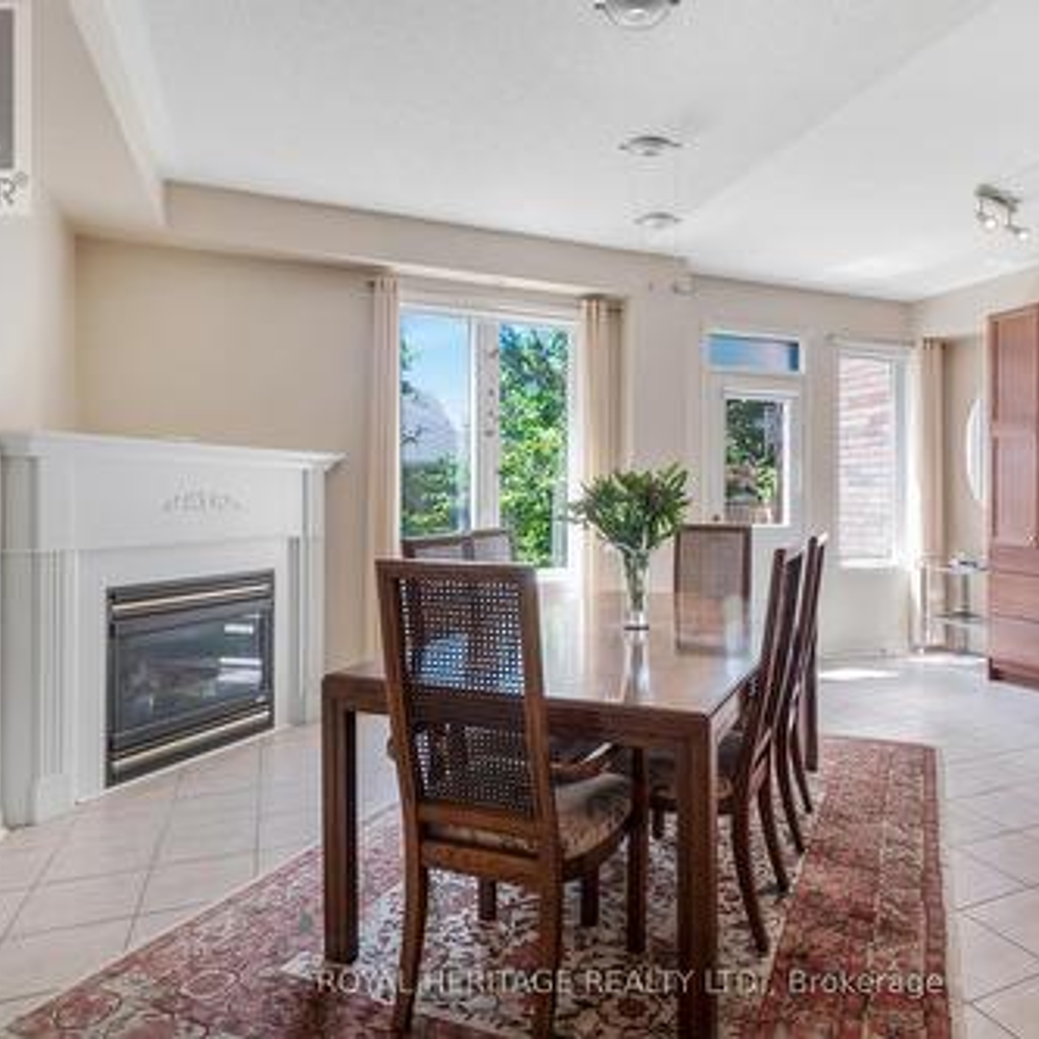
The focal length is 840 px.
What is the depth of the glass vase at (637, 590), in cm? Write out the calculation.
Edge pixels: (635, 549), (635, 631)
True size ≈ 28.7 cm
Apparent size = 631 - 549 = 82 px
Distance = focal length · true size / apparent size = 840 · 28.7 / 82 = 294.0 cm
